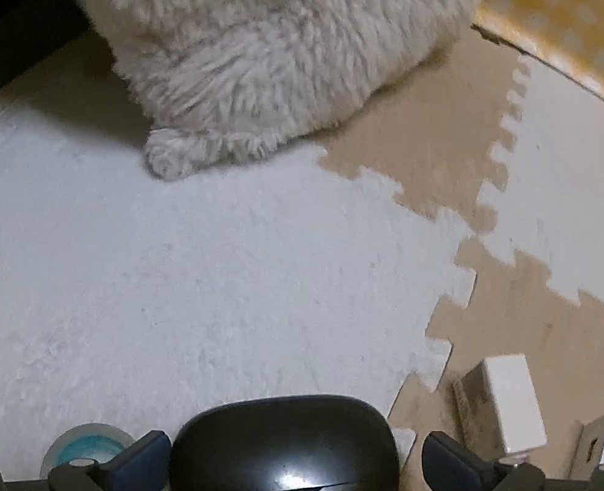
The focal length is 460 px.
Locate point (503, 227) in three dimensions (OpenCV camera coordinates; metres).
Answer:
(0.117, -0.014, 0.252)

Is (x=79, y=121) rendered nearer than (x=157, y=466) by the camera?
No

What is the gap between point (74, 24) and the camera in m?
0.310

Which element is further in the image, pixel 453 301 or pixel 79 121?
pixel 79 121

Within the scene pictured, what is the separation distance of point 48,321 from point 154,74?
4.83 inches

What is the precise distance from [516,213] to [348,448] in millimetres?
196

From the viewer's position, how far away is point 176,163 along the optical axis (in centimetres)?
23.0

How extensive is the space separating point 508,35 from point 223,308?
421mm

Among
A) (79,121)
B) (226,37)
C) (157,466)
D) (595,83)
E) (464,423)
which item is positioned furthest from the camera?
(595,83)

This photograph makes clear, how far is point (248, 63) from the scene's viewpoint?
208 millimetres

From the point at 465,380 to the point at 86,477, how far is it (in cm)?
15.2

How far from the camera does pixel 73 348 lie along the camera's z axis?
175mm

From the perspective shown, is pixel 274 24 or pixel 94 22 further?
pixel 274 24

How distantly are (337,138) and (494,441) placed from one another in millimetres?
189

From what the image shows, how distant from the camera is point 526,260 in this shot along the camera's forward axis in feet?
0.788

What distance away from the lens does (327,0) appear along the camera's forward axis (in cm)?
20.3

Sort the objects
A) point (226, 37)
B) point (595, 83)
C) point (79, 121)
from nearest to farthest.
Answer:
point (226, 37), point (79, 121), point (595, 83)

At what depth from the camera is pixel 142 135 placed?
0.828 feet

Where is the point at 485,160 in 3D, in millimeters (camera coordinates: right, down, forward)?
(120, -60, 284)

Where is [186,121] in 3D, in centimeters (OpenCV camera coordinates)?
(-5.6, -6.3, 21.8)

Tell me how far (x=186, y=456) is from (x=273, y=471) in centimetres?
2.8

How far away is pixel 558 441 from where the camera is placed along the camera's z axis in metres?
0.179

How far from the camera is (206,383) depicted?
0.575ft
